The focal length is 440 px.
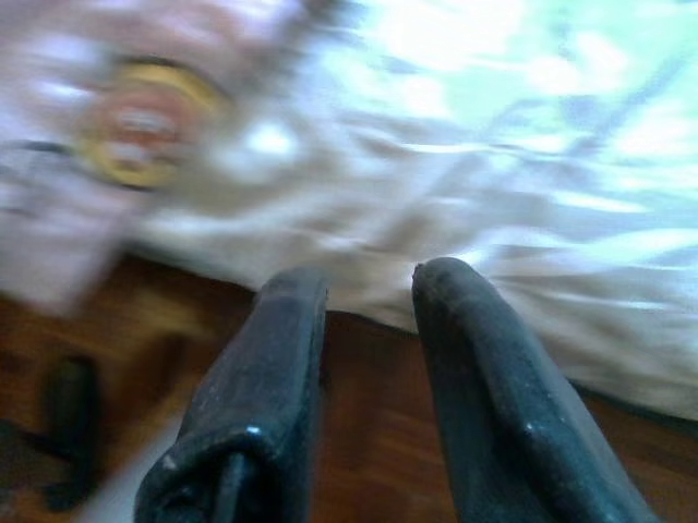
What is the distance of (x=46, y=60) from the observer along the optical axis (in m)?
0.213

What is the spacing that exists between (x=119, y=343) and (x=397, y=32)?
0.852 m

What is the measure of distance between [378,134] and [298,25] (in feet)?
0.248

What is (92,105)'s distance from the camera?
0.745ft

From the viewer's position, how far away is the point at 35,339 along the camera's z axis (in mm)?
859

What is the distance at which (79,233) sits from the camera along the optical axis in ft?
0.856

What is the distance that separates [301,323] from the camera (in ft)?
0.226

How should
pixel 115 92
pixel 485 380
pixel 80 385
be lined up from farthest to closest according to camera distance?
pixel 80 385 → pixel 115 92 → pixel 485 380

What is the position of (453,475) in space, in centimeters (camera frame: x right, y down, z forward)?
(1.9, 3.8, 7.5)

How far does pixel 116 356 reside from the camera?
0.880 metres

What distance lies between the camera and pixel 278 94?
24.6cm

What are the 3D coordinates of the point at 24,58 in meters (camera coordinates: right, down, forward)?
(-0.154, -0.096, 0.210)

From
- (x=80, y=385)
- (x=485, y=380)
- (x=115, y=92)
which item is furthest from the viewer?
(x=80, y=385)

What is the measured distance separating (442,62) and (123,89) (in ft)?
0.579

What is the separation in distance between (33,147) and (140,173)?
0.170ft

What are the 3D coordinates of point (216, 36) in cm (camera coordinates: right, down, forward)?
(-6.8, -11.6, 22.8)

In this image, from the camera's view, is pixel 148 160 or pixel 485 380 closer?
pixel 485 380

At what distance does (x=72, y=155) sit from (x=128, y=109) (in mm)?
40

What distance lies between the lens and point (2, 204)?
24.3 cm

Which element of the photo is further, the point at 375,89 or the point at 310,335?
the point at 375,89

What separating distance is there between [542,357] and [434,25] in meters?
0.244

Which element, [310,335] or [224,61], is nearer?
[310,335]

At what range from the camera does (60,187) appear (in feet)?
0.804
